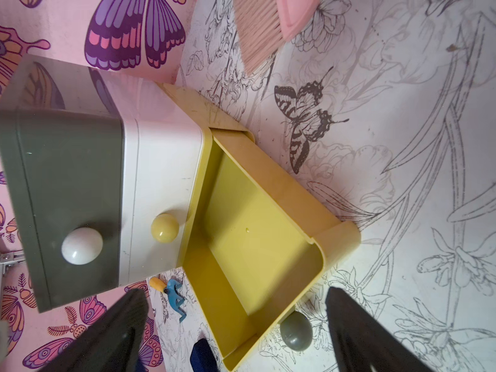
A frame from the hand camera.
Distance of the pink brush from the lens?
It's about 8.6 inches away.
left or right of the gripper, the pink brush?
Right, judging by the image.
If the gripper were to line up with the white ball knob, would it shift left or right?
I'm going with left.
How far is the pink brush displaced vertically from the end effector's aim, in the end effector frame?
A correction of 5.1 inches up.
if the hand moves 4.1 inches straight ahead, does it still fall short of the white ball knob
No
